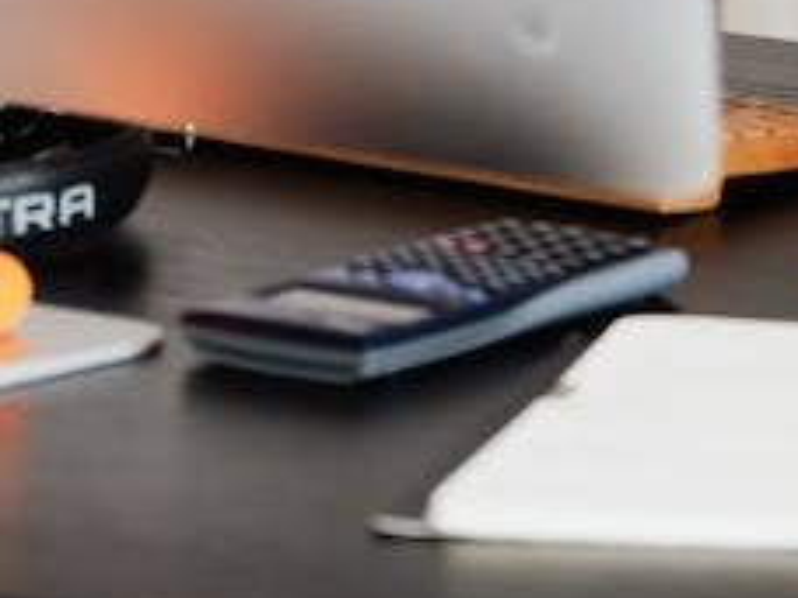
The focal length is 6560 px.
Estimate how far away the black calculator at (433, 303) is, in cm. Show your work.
Endpoints: (209, 364), (647, 239)
True size ≈ 13.8 cm
Size in pixels = √((647 − 209)² + (364 − 239)²) = 455 px
Depth = focal length × true size ÷ size in pixels = 6560 × 13.8 ÷ 455 = 199.0 cm
